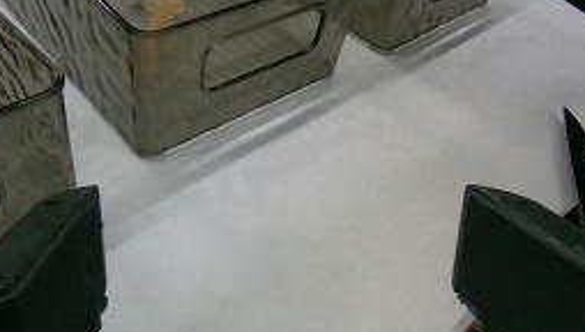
* **estimated depth of pixel (328, 280):** 22.9 centimetres
* **nearer to lens (pixel (284, 38) / pixel (468, 10)):** pixel (284, 38)
* **pixel (219, 330) observed depth:** 20.2 centimetres
* **pixel (54, 328) range from camera:** 7.0 centimetres
